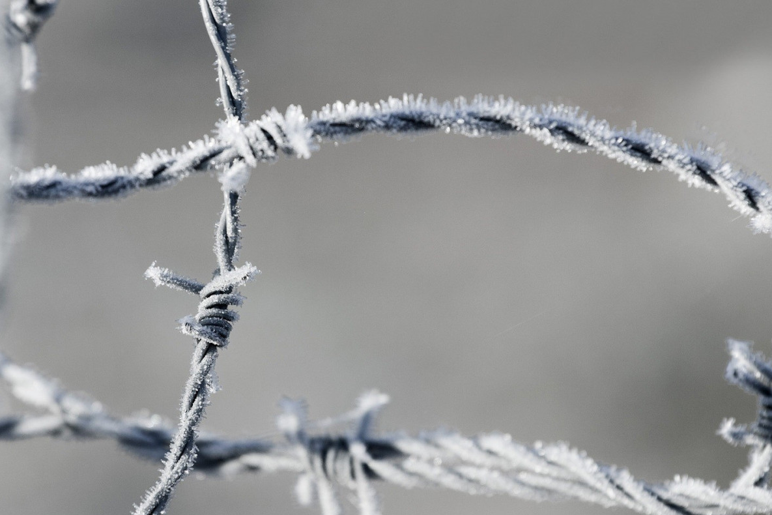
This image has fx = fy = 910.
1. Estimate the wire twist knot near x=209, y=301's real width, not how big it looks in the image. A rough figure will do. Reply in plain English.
Close to 3 cm.
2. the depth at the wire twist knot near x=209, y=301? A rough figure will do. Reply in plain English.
It's roughly 25 cm from the lens.
